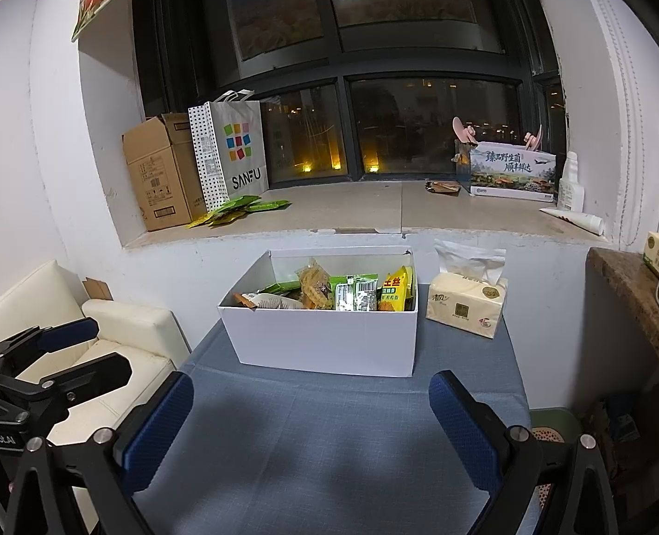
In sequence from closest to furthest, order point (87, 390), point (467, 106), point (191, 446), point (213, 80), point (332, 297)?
point (87, 390) < point (191, 446) < point (332, 297) < point (467, 106) < point (213, 80)

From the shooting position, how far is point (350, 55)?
2.740 feet

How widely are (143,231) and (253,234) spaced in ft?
1.88

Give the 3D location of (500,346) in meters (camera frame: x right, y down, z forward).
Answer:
(0.292, 0.125, 0.405)

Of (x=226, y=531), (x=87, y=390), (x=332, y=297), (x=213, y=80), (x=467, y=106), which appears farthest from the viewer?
(x=213, y=80)

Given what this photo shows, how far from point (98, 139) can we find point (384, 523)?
1.19 metres

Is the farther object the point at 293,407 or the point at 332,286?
the point at 332,286

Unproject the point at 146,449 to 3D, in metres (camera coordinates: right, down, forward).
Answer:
(-0.054, 0.053, 0.059)

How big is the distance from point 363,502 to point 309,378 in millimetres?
209

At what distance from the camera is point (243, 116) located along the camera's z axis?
37.16 inches

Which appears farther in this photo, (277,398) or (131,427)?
(277,398)

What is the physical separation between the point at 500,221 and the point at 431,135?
53.9 centimetres

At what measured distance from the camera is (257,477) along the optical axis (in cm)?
26.4

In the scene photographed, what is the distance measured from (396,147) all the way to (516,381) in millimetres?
912

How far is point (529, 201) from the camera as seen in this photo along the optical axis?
697 millimetres

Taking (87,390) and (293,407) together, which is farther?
(293,407)

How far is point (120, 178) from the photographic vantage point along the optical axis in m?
0.78

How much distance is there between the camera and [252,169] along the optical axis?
3.462 ft

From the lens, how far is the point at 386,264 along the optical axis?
0.53 meters

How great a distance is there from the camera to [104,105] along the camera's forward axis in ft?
2.10

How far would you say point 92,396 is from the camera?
0.303 ft

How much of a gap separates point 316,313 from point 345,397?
128 mm

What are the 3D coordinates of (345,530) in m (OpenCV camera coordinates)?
(0.024, 0.267, 0.199)
